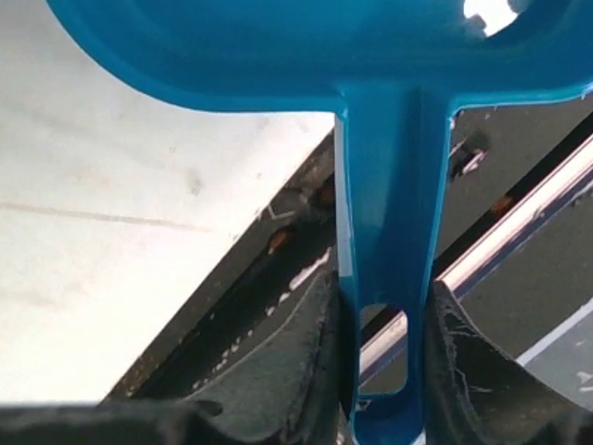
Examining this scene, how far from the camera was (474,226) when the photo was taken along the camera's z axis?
222 millimetres

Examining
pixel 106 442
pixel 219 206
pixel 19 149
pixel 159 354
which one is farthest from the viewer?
pixel 159 354

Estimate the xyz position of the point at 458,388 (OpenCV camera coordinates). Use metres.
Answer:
(0.021, 0.021, 0.079)

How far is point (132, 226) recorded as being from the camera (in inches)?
7.95

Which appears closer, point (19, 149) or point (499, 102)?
point (499, 102)

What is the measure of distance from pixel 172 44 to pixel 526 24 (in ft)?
0.242

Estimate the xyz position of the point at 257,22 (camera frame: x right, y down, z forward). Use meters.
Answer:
(-0.007, -0.039, 0.126)

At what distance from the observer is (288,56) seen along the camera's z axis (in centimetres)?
12.8

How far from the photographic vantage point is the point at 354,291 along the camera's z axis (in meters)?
0.127

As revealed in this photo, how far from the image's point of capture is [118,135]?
18.1cm

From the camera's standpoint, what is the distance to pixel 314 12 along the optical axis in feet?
0.416

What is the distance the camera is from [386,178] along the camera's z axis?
0.121 metres

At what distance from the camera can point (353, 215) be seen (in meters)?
0.124

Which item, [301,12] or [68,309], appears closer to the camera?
[301,12]

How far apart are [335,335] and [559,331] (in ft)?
0.649

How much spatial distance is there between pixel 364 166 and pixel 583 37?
0.055 m

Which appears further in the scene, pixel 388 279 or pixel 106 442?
pixel 388 279

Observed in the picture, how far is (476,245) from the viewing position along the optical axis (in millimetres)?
227

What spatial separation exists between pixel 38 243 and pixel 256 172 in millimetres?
67

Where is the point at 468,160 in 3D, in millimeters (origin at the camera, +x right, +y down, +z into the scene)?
(56, -20, 200)

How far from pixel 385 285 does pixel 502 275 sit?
12.4cm

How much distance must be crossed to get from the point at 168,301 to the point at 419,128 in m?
0.135

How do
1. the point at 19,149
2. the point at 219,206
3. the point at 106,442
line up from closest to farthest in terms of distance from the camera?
1. the point at 106,442
2. the point at 19,149
3. the point at 219,206
